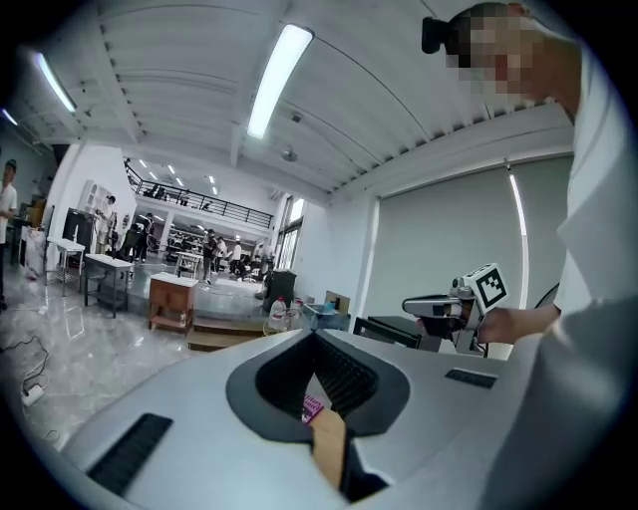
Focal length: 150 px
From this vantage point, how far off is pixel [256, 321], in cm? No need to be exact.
It's about 237 cm away.
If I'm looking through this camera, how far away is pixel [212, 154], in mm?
Around 1857 mm.
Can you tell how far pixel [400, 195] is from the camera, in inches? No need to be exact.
73 in from the camera.
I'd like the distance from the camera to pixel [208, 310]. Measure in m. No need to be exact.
Close to 2.08 m.
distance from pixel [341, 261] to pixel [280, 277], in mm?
It comes to 1305 mm.
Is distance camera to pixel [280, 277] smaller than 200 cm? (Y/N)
N
